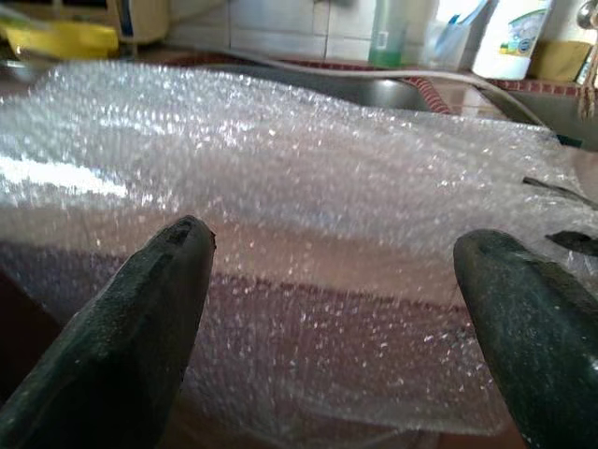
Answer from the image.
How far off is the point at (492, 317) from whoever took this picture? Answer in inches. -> 3.2
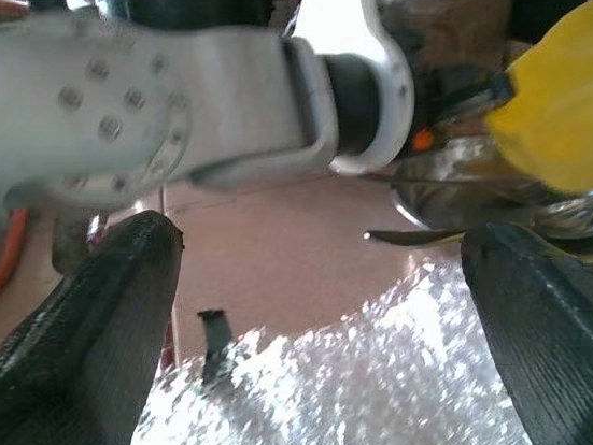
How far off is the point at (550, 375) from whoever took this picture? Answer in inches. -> 2.6
